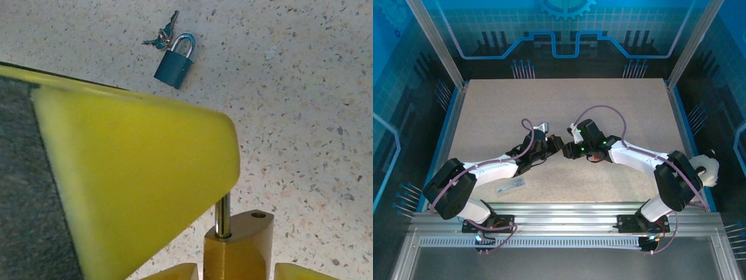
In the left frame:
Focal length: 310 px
the key at pixel (167, 32) left or right of hand	Left
TCP line-up move for the brass padlock at pixel (239, 256)	0.1 cm to the right, 0.9 cm up
tool-frame up/down offset to the key at pixel (167, 32)	5.8 cm up
approach-axis distance from the jaw tips to the key at pixel (167, 32)	20.3 cm
